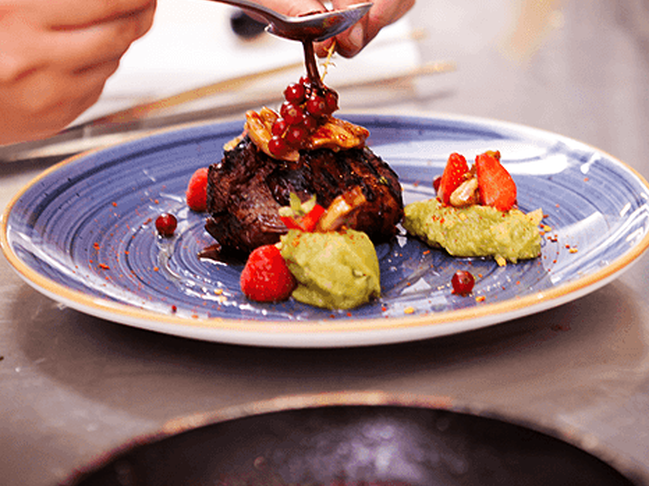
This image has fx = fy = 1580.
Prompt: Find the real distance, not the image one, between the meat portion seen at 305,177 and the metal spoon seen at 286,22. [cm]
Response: ~7.3 cm.

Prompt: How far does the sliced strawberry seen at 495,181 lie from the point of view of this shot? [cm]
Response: ~75.1 cm.

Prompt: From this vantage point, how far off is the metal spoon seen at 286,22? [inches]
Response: ~29.0 in.

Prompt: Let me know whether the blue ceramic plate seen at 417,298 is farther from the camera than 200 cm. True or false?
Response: False.

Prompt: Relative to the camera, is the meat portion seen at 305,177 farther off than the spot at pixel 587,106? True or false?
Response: False.

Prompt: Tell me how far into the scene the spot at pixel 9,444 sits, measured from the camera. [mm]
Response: ~623 mm.

